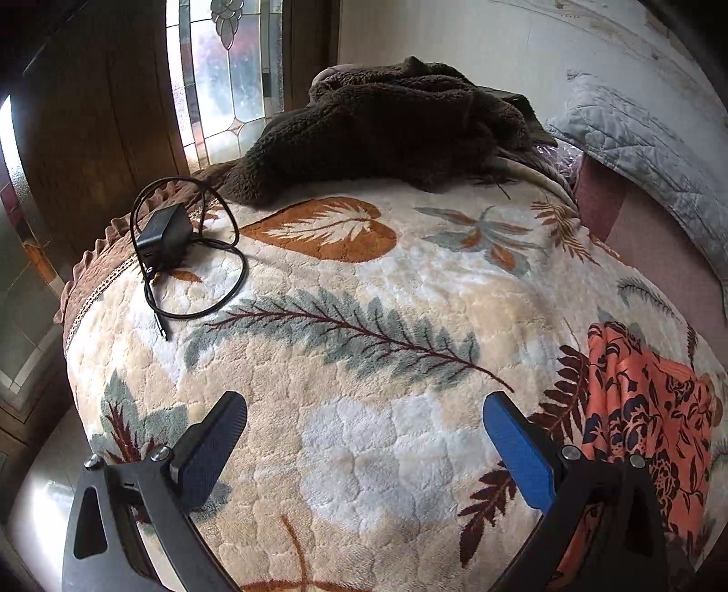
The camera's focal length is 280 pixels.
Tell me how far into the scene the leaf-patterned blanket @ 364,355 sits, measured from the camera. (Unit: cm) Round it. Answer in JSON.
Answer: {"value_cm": 19}
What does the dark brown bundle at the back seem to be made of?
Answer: It seems to be made of soft, fuzzy fleece fabric.
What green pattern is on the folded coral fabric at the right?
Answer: The pattern is dark, not green.
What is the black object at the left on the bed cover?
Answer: It is a black power adapter with a cable.
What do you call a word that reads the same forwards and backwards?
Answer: It is called a palindrome.
